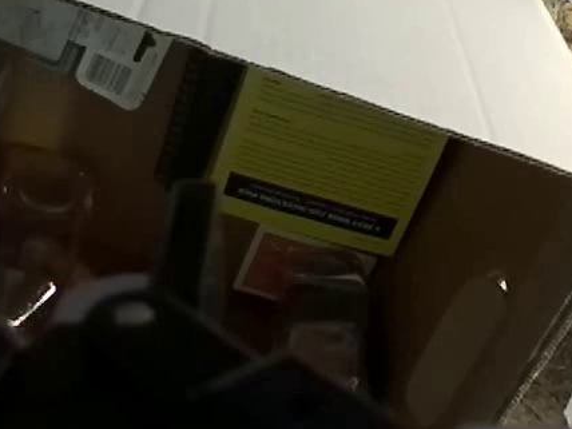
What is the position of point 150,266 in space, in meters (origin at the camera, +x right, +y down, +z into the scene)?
(-0.102, 0.038, 0.746)

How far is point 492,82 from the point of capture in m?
0.450

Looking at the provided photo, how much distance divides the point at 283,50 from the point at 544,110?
0.133 m

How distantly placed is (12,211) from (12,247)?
0.029 m

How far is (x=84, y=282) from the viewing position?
0.691m

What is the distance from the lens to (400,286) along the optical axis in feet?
2.202

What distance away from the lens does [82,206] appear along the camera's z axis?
720 millimetres

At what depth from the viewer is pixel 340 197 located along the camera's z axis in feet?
2.181

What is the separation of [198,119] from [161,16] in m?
0.289

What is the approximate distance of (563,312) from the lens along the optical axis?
1.456ft

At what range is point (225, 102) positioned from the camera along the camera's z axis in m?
0.650

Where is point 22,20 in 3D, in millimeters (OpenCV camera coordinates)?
(-165, -122, 610)

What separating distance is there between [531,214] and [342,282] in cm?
22.2

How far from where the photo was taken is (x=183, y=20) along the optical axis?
378 millimetres

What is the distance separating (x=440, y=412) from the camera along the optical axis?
1.786 feet

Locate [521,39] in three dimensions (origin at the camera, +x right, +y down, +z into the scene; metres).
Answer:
(0.127, -0.094, 0.518)

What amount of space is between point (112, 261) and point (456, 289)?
281 mm
